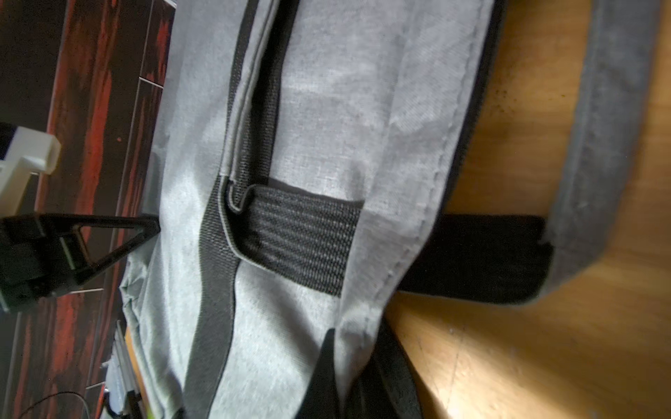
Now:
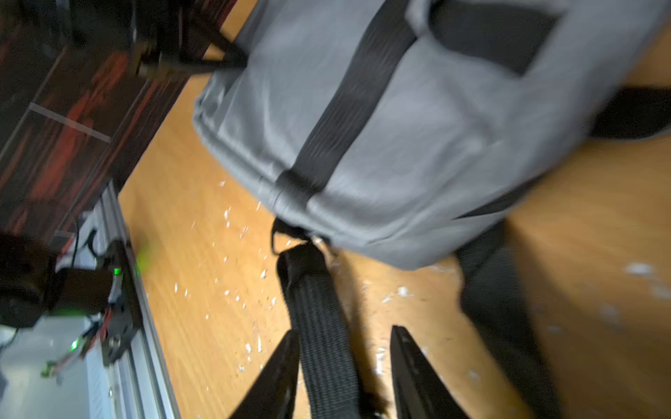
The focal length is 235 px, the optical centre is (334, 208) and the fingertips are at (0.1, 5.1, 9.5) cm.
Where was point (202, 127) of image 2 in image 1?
[132, 317]
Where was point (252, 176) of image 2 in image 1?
[157, 407]
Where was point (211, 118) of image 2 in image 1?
[136, 308]
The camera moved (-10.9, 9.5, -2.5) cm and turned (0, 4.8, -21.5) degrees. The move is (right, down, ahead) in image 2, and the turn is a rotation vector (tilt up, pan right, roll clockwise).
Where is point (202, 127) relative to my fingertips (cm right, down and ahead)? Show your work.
In image 1: (132, 317)
Lens distortion: small
With the camera's turn undone = (132, 317) rotated by (0, -4.8, 21.5) degrees = (66, 234)
Shift in x = 66 - 202 = -136 px
Pixels from centre = 66 - 334 = -268 px
Depth = (focal length · move right - pixels from centre · move ahead) / shift = (235 · (-10.9) - (-268) · (-2.5)) / (-136) = (-2561.5 - 670) / (-136) = -3231.5 / (-136) = 23.8 cm
Right of the camera ≈ -13.4 cm
Down from the camera ≈ -7.7 cm
Offset = (right, down, depth) - fingertips = (-13.4, -7.7, 23.8) - (0.1, 5.1, 9.5) = (-13.5, -12.8, 14.3) cm
If I closed now, would that point be between the fingertips? no
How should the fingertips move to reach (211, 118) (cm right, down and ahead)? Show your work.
In image 1: (136, 308)
Lens distortion: small
With the camera's turn undone = (136, 308) rotated by (0, -4.8, 21.5) degrees = (74, 226)
Shift in x = 74 - 211 = -137 px
Pixels from centre = 74 - 334 = -260 px
Depth = (focal length · move right - pixels from centre · move ahead) / shift = (235 · (-10.9) - (-260) · (-2.5)) / (-137) = (-2561.5 - 650) / (-137) = -3211.5 / (-137) = 23.4 cm
Right of the camera ≈ -12.3 cm
Down from the camera ≈ -8.3 cm
Offset = (right, down, depth) - fingertips = (-12.3, -8.3, 23.4) - (0.1, 5.1, 9.5) = (-12.4, -13.4, 13.9) cm
If I closed now, would that point be between the fingertips? no
